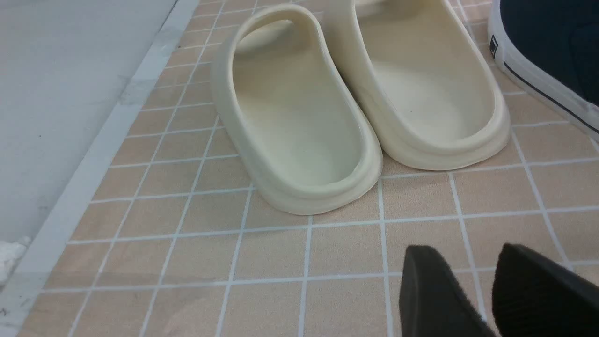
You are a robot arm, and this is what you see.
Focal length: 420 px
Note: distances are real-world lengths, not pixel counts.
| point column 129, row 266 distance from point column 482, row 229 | 25.3cm |
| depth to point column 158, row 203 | 36.3cm |
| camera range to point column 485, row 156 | 31.6cm |
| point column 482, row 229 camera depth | 27.7cm |
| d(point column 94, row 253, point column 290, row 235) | 15.9cm |
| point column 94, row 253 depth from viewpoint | 33.5cm |
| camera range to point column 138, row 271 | 31.3cm |
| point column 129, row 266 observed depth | 31.9cm |
